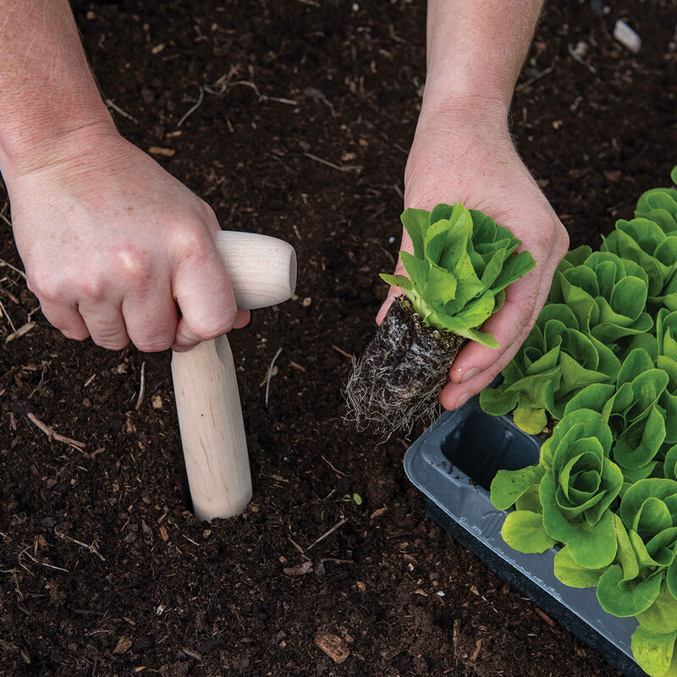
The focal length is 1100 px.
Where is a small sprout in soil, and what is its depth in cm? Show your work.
Pixel: (433, 314)
Edge pixels: (360, 429), (486, 216)
Size in pixels = sqrt((486 - 360)^2 + (429 - 216)^2) = 247 px
True size: about 10.8 cm
Distance = focal length * true size / size in pixels = 1100 * 10.8 / 247 = 48.1 cm
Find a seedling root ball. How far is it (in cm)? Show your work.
Pixel: (399, 372)
Edge pixels: (371, 426), (426, 325)
Size in pixels = sqrt((426 - 371)^2 + (426 - 325)^2) = 115 px
True size: about 5.5 cm
Distance = focal length * true size / size in pixels = 1100 * 5.5 / 115 = 52.6 cm
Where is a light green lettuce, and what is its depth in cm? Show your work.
Pixel: (459, 268)
Edge pixels: (437, 206), (489, 346)
Size in pixels = sqrt((489 - 437)^2 + (346 - 206)^2) = 149 px
True size: about 6.4 cm
Distance = focal length * true size / size in pixels = 1100 * 6.4 / 149 = 47.2 cm
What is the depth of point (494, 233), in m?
0.477
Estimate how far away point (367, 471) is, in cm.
59.9
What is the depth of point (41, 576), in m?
0.544
